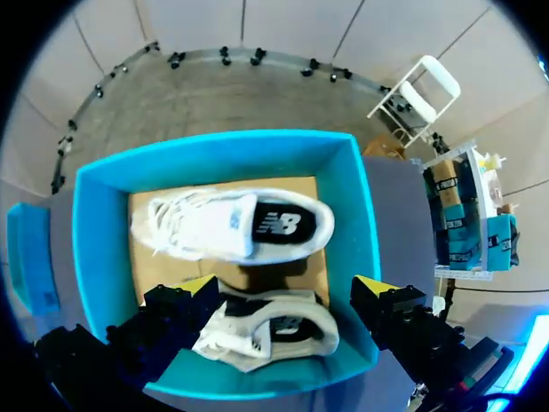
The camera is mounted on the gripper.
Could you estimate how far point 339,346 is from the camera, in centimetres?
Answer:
21.6 cm
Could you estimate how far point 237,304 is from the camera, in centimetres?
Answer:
21.6 cm
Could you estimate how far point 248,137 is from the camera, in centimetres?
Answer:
18.0 cm
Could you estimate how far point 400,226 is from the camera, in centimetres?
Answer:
34.0 cm
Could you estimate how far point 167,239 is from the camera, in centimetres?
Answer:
19.0 cm
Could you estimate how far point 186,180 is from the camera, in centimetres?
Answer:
27.1 cm
